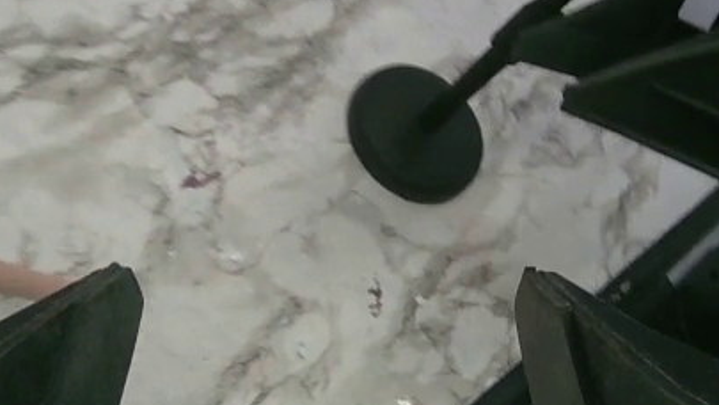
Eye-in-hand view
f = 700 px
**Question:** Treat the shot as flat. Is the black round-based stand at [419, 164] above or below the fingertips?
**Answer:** The black round-based stand at [419, 164] appears above the fingertips in the shot.

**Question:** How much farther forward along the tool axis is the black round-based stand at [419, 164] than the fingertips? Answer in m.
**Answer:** 0.252 metres.

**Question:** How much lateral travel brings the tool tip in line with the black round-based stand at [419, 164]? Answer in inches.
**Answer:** For the black round-based stand at [419, 164]: 2.0 inches right.

